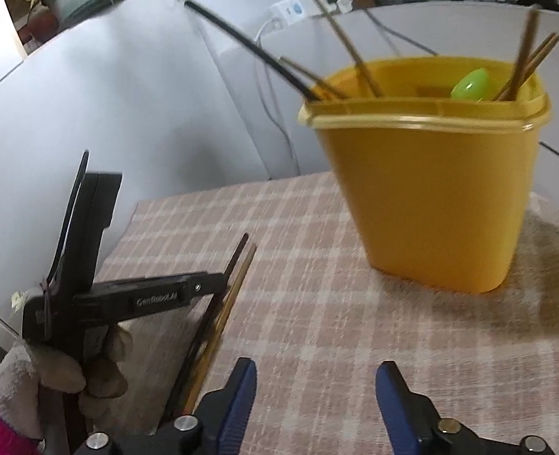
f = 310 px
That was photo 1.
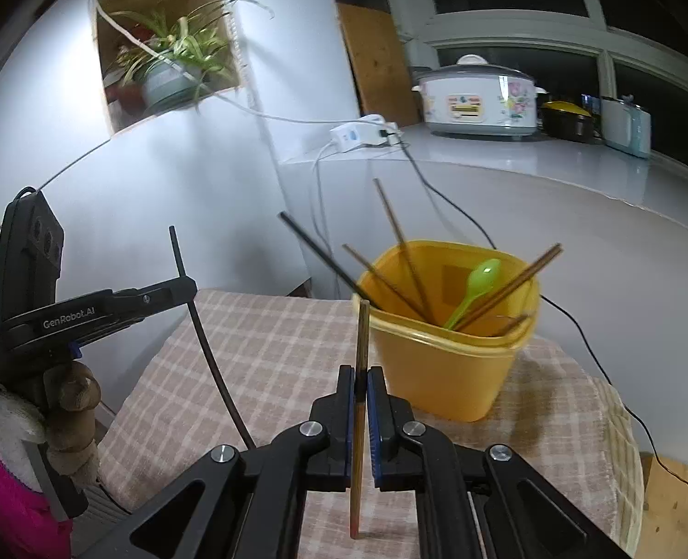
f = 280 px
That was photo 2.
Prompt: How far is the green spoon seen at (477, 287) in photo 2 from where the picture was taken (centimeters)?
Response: Approx. 23.5 centimetres

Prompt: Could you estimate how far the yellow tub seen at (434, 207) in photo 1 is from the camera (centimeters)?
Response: Approx. 15.0 centimetres

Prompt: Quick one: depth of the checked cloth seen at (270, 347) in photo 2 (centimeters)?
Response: Approx. 39.0 centimetres

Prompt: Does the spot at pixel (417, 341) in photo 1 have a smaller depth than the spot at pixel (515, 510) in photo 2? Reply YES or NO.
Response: NO

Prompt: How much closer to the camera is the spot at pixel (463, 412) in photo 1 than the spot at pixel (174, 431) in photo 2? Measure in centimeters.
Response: 16.2 centimetres

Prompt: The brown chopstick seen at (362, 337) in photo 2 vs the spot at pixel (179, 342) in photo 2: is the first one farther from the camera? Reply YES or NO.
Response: NO

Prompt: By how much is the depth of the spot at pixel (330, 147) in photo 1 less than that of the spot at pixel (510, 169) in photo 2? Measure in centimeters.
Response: 12.2 centimetres

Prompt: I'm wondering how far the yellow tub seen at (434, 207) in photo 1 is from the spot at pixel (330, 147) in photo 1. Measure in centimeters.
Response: Approx. 6.5 centimetres

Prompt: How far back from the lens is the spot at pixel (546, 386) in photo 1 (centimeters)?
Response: Approx. 10.7 centimetres

